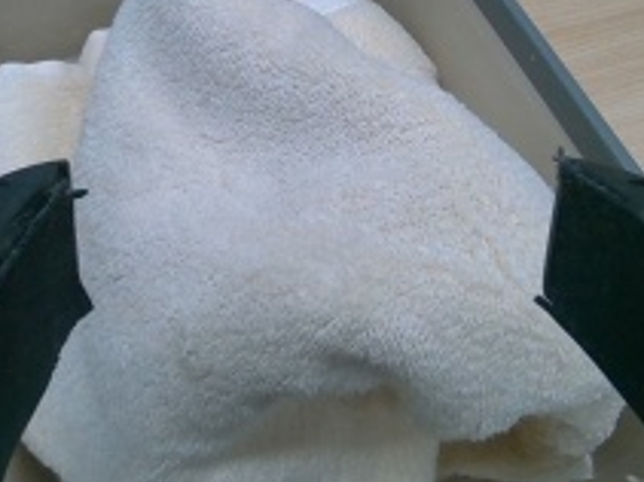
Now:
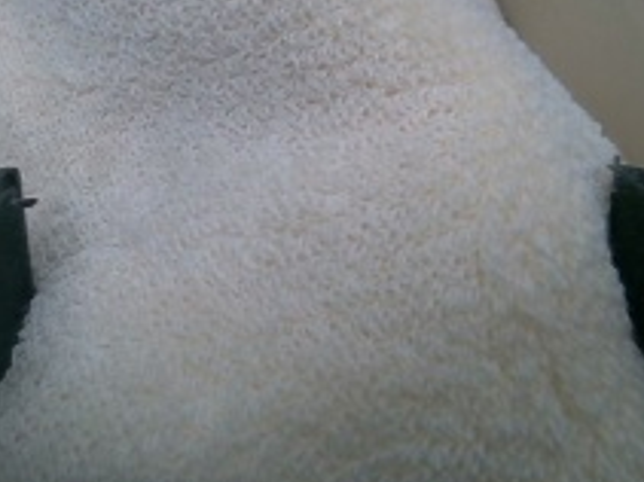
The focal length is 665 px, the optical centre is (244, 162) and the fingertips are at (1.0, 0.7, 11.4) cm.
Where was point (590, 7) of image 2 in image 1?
[507, 106]
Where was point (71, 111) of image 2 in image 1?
[209, 152]
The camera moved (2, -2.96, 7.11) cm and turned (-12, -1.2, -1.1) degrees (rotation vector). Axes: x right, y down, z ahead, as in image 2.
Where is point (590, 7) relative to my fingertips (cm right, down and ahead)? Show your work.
Match in image 1: (507, 106)
Lens distortion: small
Corrected for the turn = (507, 106) rotated by (12, 1.2, 1.1) degrees = (537, -35)
Parallax in x = 537 - 590 = -53 px
Pixels from centre = 537 - 244 = 293 px
Depth = (focal length * move right - pixels from centre * move ahead) / parallax = (665 * 2 - 293 * 7.11) / (-53) = (1330 - 2083.23) / (-53) = -753.23 / (-53) = 14.2 cm
Right of the camera = (x - centre x) * depth / focal length = (590 - 244) * 14.2 / 665 = 7.4 cm
Down from the camera = (y - centre y) * depth / focal length = (7 - 162) * 14.2 / 665 = -3.3 cm
Offset = (right, down, depth) - fingertips = (7.4, -3.3, 14.2) - (1.0, 0.7, 11.4) = (6.4, -4.0, 2.8) cm
If I closed now, would that point be between the fingertips? no
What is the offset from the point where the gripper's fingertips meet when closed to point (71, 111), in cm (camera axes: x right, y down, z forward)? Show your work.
Match in image 1: (209, 152)
Lens distortion: small
Corrected for the turn = (209, 152) rotated by (12, 1.2, 1.1) degrees = (224, 10)
Parallax in x = 224 - 71 = 153 px
Pixels from centre = 224 - 244 = -20 px
Depth = (focal length * move right - pixels from centre * move ahead) / parallax = (665 * 2 - (-20) * 7.11) / 153 = (1330 - (-142.2)) / 153 = 1472.2 / 153 = 9.6 cm
Right of the camera = (x - centre x) * depth / focal length = (71 - 244) * 9.6 / 665 = -2.5 cm
Down from the camera = (y - centre y) * depth / focal length = (111 - 162) * 9.6 / 665 = -0.7 cm
Offset = (right, down, depth) - fingertips = (-2.5, -0.7, 9.6) - (1.0, 0.7, 11.4) = (-3.5, -1.4, -1.8) cm
If I closed now, would that point be between the fingertips? no
